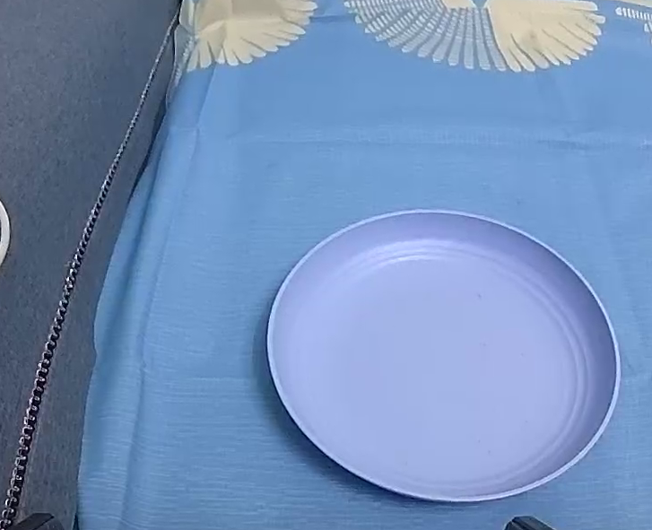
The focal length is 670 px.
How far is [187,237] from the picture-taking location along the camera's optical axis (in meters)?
0.443

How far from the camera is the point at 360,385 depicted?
1.184 feet

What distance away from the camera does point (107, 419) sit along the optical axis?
13.49 inches

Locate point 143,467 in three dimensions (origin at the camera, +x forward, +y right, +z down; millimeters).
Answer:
(326, -95, 104)

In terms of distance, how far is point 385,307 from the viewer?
1.303ft

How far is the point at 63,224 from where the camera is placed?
36.7cm

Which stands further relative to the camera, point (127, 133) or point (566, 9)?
point (566, 9)

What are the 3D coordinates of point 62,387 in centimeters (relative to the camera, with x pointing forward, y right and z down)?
(33.2, -14.1, 6.3)

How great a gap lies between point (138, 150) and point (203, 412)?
0.244m

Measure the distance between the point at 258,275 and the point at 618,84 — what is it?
0.392 meters

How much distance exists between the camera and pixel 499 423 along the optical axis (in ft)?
1.128

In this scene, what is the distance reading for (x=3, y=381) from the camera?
0.946ft

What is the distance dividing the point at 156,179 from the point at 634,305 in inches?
13.65

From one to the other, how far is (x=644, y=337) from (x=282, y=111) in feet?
1.092

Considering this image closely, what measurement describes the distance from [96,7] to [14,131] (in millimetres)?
165

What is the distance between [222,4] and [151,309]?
386mm

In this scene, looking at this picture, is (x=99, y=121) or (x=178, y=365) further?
(x=99, y=121)

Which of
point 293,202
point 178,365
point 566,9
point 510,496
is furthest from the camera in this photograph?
point 566,9

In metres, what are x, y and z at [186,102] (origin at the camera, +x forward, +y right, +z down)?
(0.555, -0.117, -0.142)

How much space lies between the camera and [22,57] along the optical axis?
37.2cm

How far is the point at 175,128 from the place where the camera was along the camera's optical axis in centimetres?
52.7

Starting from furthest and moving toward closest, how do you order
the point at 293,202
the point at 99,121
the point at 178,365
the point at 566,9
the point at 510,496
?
the point at 566,9
the point at 293,202
the point at 99,121
the point at 178,365
the point at 510,496

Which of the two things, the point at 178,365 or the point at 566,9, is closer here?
the point at 178,365
